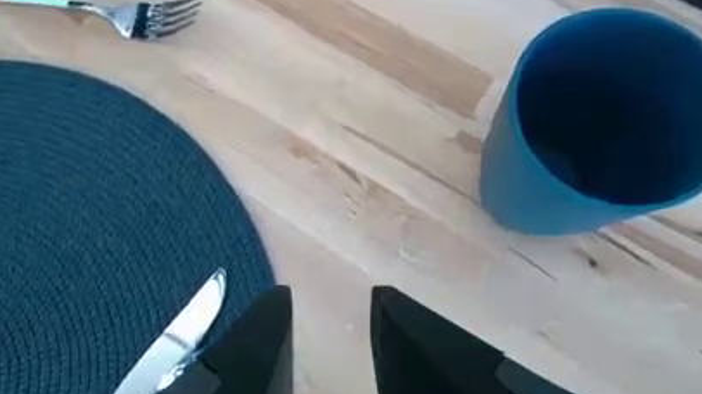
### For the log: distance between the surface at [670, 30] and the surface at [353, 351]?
19.2 centimeters

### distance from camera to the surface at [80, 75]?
32.5 centimeters

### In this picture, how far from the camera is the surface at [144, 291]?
28.9 centimeters

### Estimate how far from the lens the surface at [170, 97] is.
32.5 centimeters

